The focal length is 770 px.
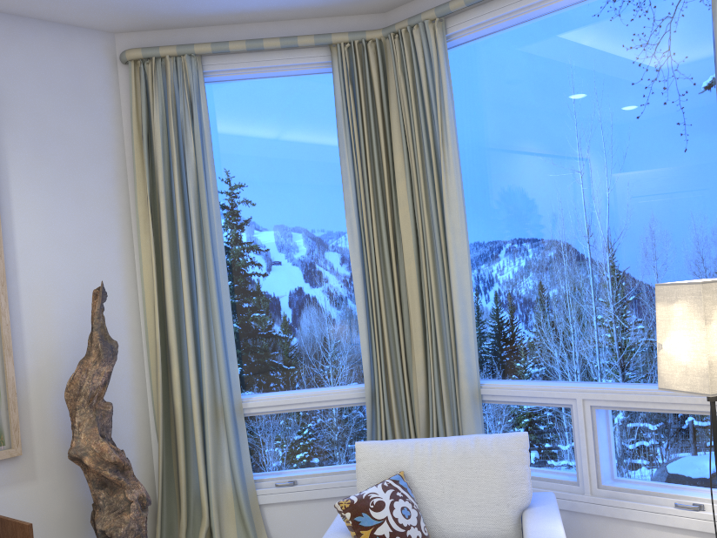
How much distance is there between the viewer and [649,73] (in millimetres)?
2744

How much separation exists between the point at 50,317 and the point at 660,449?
2.43 meters

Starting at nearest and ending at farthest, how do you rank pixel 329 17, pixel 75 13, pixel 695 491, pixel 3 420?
pixel 695 491 → pixel 3 420 → pixel 75 13 → pixel 329 17

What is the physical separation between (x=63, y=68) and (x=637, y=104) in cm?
234

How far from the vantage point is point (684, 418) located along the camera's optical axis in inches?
104

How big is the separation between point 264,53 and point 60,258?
1.26m

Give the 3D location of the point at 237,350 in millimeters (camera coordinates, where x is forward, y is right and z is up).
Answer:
(3548, -554, -375)

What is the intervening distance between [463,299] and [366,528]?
1.11 metres

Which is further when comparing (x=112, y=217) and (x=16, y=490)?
(x=112, y=217)

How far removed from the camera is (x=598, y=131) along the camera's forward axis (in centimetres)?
289

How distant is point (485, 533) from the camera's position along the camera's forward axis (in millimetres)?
2614

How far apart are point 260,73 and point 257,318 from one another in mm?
1114

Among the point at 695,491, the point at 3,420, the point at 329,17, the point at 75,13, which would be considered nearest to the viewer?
the point at 695,491

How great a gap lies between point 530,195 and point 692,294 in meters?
1.06

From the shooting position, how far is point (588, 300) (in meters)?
2.95

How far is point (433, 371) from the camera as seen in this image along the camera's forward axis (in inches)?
132

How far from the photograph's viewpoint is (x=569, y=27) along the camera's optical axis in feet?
9.71

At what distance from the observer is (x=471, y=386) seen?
3.22 metres

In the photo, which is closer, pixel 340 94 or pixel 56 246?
pixel 56 246

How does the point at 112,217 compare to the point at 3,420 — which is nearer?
the point at 3,420

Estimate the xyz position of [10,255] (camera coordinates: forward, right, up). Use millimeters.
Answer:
(3099, -1385, 53)

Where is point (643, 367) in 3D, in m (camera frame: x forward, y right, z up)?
(2.80, 1.05, -0.36)

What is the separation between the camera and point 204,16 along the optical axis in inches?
133
